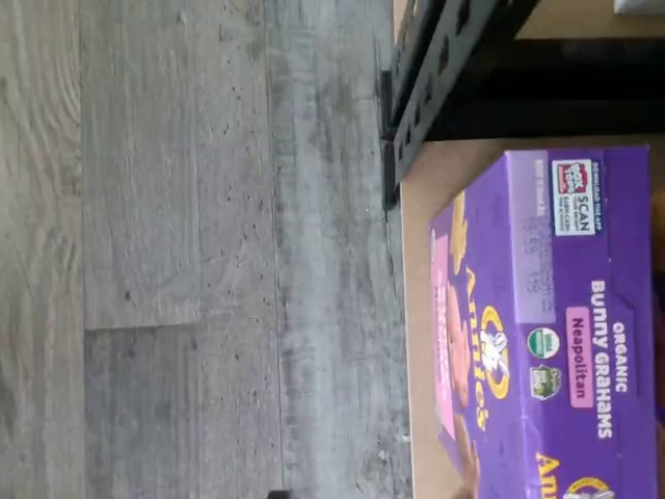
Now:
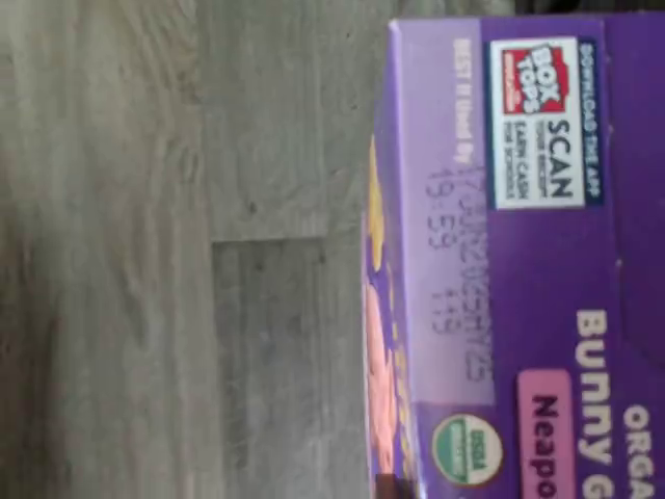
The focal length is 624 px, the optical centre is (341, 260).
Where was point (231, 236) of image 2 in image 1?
[104, 323]
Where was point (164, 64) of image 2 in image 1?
[48, 159]
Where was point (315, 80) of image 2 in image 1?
[192, 174]
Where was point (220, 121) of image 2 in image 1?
[99, 212]
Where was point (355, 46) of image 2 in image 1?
[231, 143]
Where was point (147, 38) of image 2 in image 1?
[33, 136]
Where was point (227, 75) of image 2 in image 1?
[107, 169]
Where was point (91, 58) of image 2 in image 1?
out of view
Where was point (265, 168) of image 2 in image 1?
[141, 257]
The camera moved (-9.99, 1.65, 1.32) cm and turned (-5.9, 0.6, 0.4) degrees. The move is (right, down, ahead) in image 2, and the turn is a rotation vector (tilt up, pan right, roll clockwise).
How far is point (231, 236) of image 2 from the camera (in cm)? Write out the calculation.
In image 1: (104, 323)
Lens distortion: small
Without the rotation = (104, 323) rotated by (5.9, -0.6, -0.4) degrees = (98, 260)
Disparity in x = 98 - 231 = -133 px
Pixels from centre = 98 - 341 = -243 px
Depth = (focal length * move right - pixels from centre * move ahead) / disparity = (624 * (-9.99) - (-243) * 1.32) / (-133) = (-6233.76 - (-320.76)) / (-133) = -5913 / (-133) = 44.5 cm
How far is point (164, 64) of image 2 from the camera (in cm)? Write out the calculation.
In image 1: (48, 159)
Lens distortion: small
Without the rotation = (48, 159) rotated by (5.9, -0.6, -0.4) degrees = (32, 93)
Disparity in x = 32 - 164 = -132 px
Pixels from centre = 32 - 341 = -309 px
Depth = (focal length * move right - pixels from centre * move ahead) / disparity = (624 * (-9.99) - (-309) * 1.32) / (-132) = (-6233.76 - (-407.88)) / (-132) = -5825.88 / (-132) = 44.1 cm
